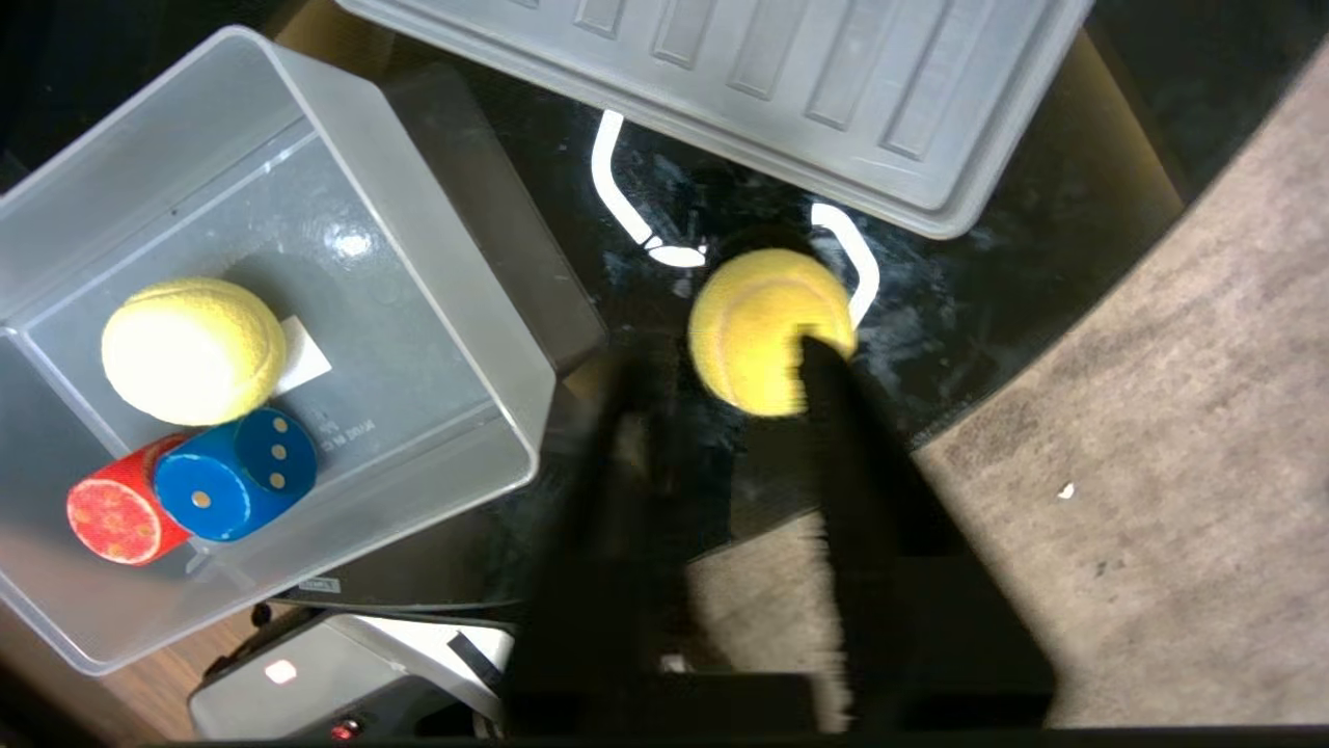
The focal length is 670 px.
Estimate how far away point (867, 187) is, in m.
0.277
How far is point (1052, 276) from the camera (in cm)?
28.5
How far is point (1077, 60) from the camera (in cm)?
24.9
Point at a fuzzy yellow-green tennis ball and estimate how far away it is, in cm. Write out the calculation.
Location: (191, 336)
Endpoints: (194, 277), (194, 425)
Size in the image = 425 − 277 = 148 px
Physical size ≈ 6.3 cm
Distance = focal length × physical size / size in the image = 670 × 6.3 / 148 = 28.5 cm
